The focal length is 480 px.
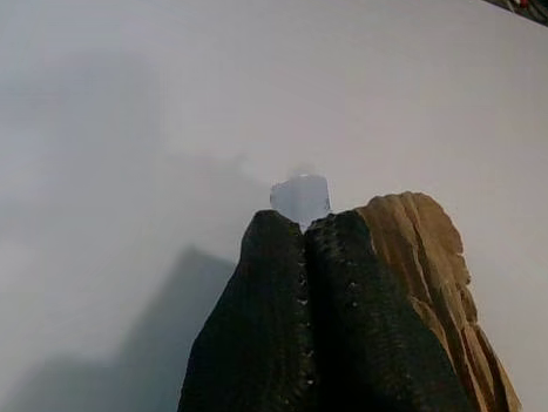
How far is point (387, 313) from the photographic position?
0.064 metres

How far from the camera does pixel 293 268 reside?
0.237ft

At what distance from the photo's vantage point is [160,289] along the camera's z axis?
0.550 feet

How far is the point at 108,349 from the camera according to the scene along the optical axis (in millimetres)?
146

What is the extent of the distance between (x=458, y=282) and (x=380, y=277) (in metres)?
0.063

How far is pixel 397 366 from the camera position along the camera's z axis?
0.058m

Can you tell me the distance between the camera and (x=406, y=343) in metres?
0.061

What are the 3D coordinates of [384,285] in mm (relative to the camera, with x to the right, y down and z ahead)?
(16, 12, 69)

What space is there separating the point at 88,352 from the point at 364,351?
11.0cm

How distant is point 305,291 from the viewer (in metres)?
0.070

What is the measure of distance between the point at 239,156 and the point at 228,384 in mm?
175

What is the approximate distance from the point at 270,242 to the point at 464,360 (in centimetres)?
5.6

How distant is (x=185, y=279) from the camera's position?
174mm

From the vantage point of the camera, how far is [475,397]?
9.6 centimetres

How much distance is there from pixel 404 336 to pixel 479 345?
61 mm

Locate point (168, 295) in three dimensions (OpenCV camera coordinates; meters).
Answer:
(-0.037, 0.031, 0.167)

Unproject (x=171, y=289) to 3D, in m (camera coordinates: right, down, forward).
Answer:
(-0.037, 0.030, 0.169)
